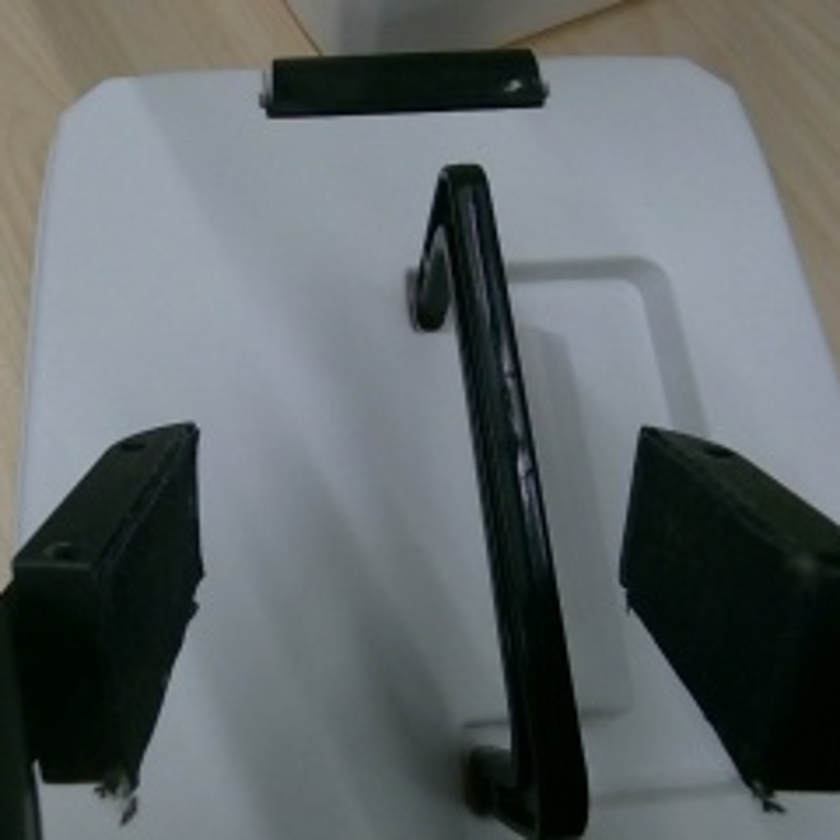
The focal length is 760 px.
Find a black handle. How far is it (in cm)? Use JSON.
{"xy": [498, 488], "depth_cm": 11.0}
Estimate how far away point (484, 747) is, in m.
0.138
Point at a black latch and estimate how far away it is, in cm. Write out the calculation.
Location: (404, 82)
Edges: (267, 89), (539, 77)
Apparent size = √((539 - 267)² + (89 - 77)²) = 272 px
True size ≈ 6.8 cm
Distance from the camera = focal length × true size / apparent size = 760 × 6.8 / 272 = 19.0 cm
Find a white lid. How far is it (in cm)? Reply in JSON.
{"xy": [299, 264], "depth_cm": 17.1}
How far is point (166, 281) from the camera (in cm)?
16.9
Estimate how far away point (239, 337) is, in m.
0.165
